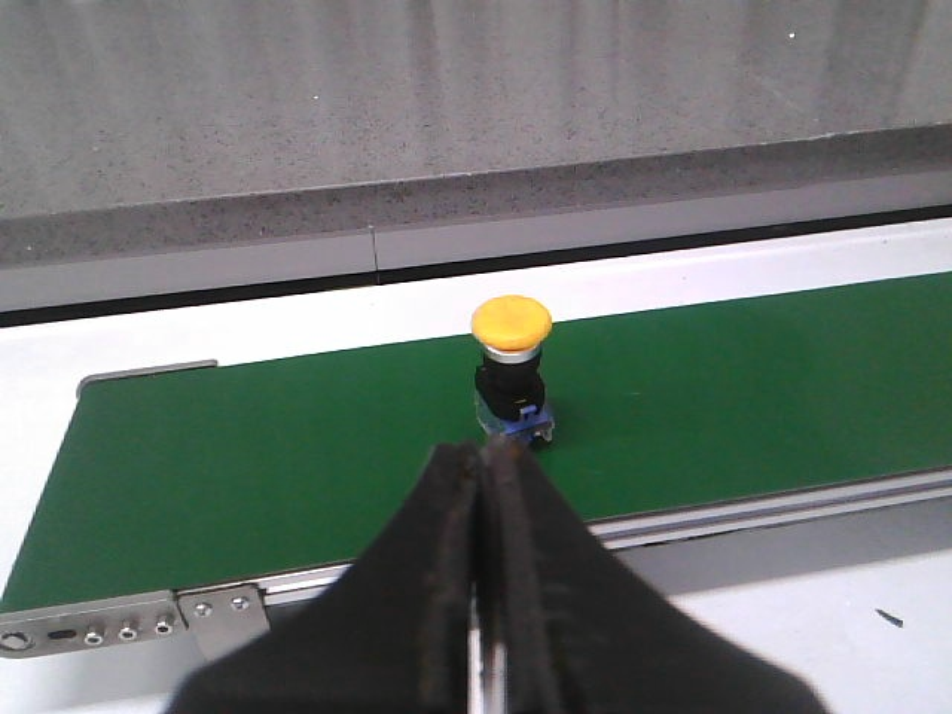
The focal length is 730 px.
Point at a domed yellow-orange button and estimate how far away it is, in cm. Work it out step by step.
Pixel: (510, 323)
Endpoints: (472, 322), (551, 322)
Apparent span = 551 - 472 = 79 px
True span ~ 3.5 cm
Depth = focal length * true span / apparent span = 730 * 3.5 / 79 = 32.3 cm
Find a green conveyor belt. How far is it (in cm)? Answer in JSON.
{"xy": [203, 476], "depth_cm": 36.7}
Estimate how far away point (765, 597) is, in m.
0.38
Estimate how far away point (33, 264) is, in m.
0.55
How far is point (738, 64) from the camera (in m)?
0.73
